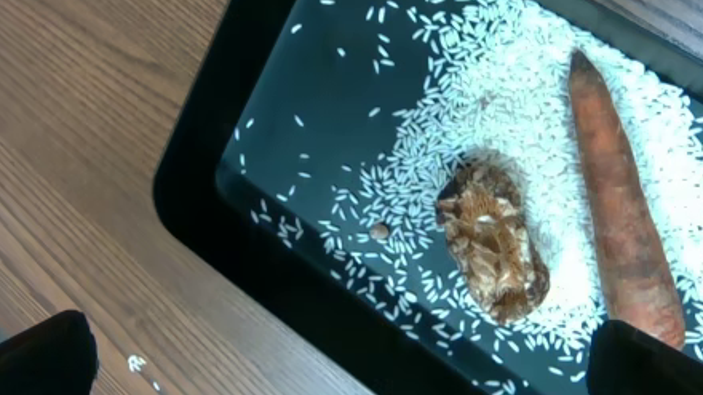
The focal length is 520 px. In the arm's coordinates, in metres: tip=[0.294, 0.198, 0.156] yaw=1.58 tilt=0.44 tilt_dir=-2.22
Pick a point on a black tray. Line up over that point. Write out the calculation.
Black tray: pixel (286, 283)
Spot straight below the gripper: (456, 177)
Offset right in the picture ≈ -0.084 m
Offset up in the picture ≈ -0.064 m
Picture right, in the arm's axes = (cos(yaw), sin(yaw)) = (cos(1.58), sin(1.58)) = (-0.009, 1.000)
Picture up, in the arm's axes = (-sin(yaw), cos(yaw)) = (-1.000, -0.009)
Move = offset right × picture right + offset up × picture up = -0.084 × (-0.009, 1.000) + (-0.064) × (-1.000, -0.009) = (0.065, -0.083) m
Goal = tip + move = (0.294, 0.198) + (0.065, -0.083) = (0.359, 0.115) m
Distance to move = √(0.065² + (-0.083)²) = 0.105 m
Lined up already (within 0.02 m)? 0.105 ≥ 0.02, so no
